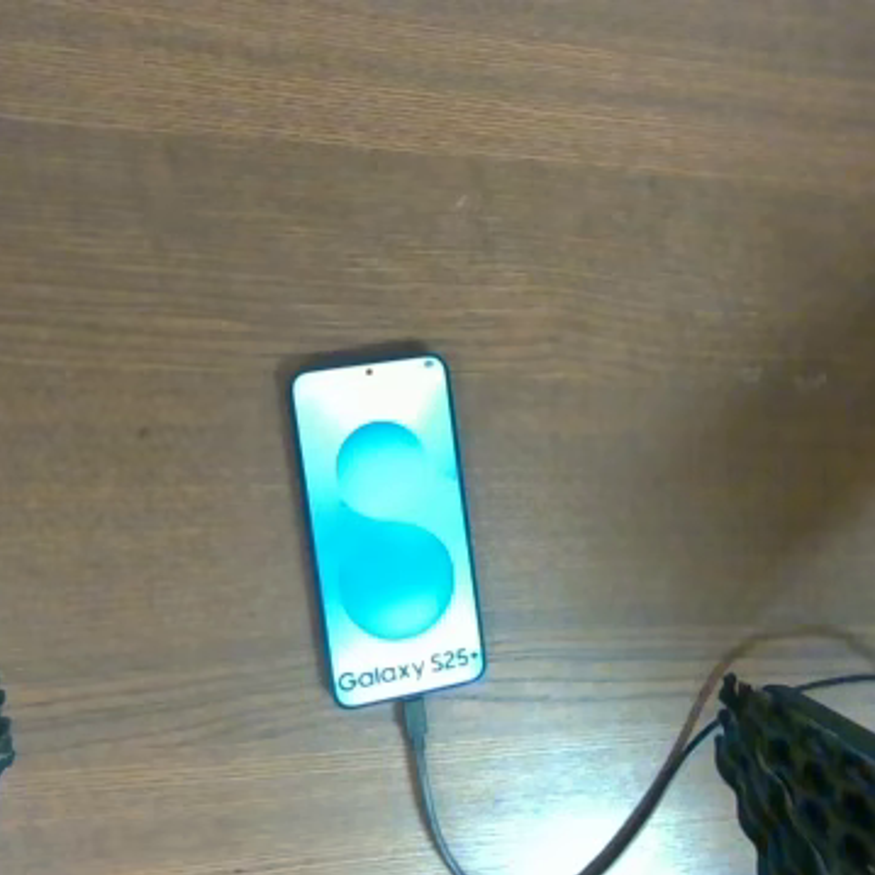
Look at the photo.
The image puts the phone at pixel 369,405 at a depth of 36.3 cm.
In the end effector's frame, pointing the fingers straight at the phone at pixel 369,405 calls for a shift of 0.4 cm to the left and 7.3 cm down.
